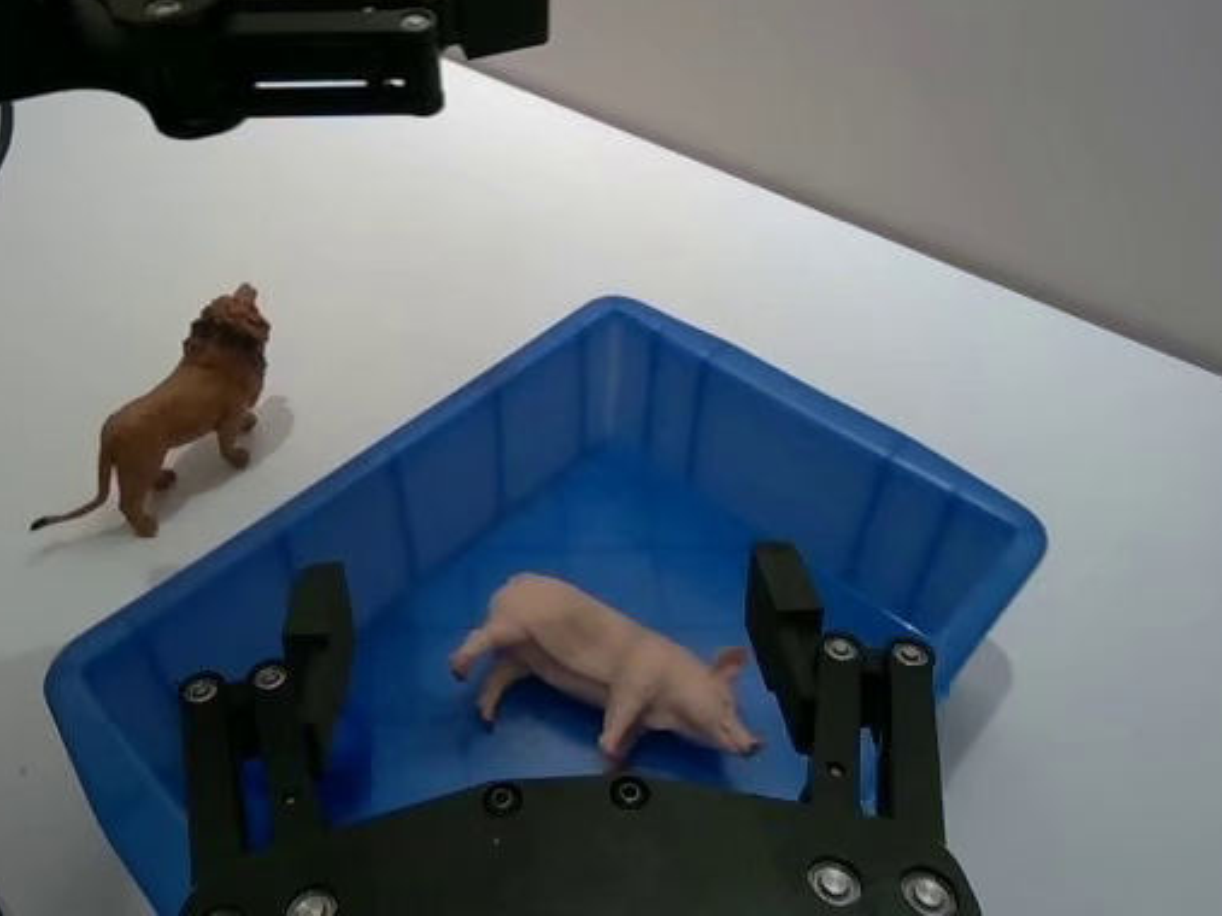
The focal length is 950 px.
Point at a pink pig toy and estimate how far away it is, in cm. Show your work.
Position in the image: (550, 632)
Opposite edges: (469, 634), (738, 717)
Size in pixels = √((738 − 469)² + (717 − 634)²) = 282 px
Real size ≈ 8.7 cm
Depth = focal length × real size / size in pixels = 950 × 8.7 / 282 = 29.3 cm
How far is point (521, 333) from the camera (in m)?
0.476
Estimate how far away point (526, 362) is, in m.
0.345
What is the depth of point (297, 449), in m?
0.422
